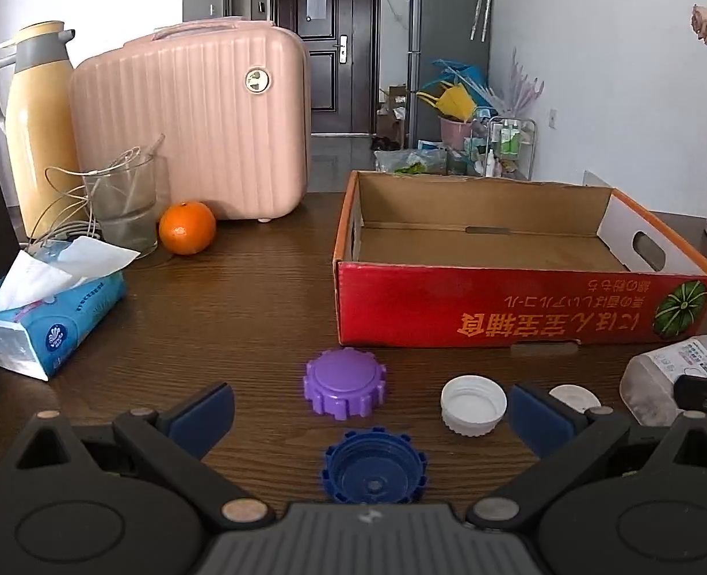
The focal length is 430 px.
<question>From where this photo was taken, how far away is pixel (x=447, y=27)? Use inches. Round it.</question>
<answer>100</answer>
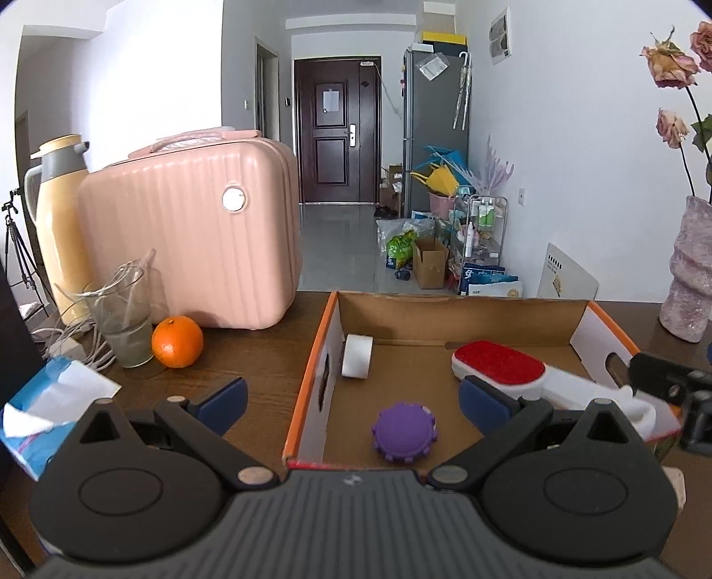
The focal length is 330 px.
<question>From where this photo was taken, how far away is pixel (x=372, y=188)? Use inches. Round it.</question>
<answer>178</answer>
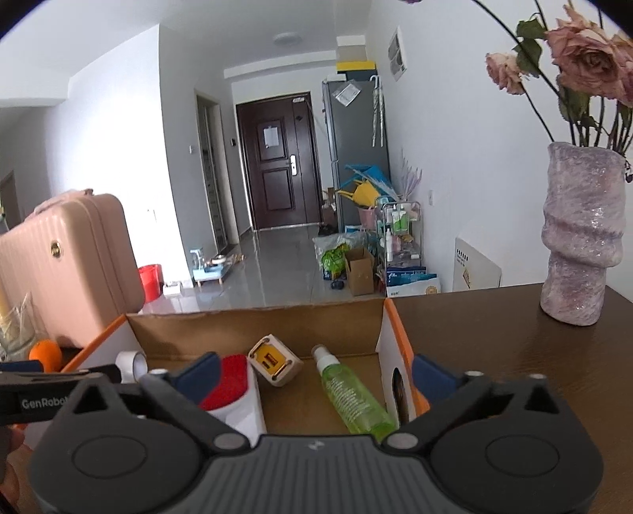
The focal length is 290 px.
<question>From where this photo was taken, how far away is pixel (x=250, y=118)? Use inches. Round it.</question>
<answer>157</answer>
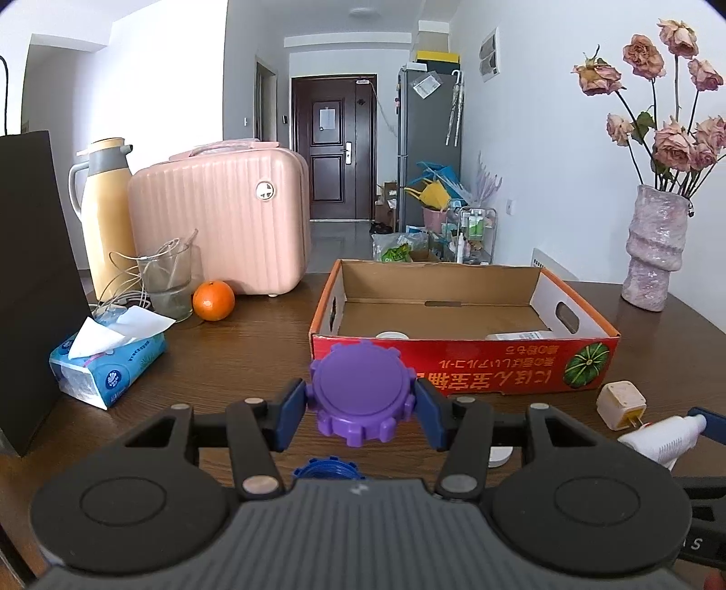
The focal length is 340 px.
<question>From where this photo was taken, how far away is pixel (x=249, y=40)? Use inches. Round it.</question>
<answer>96</answer>
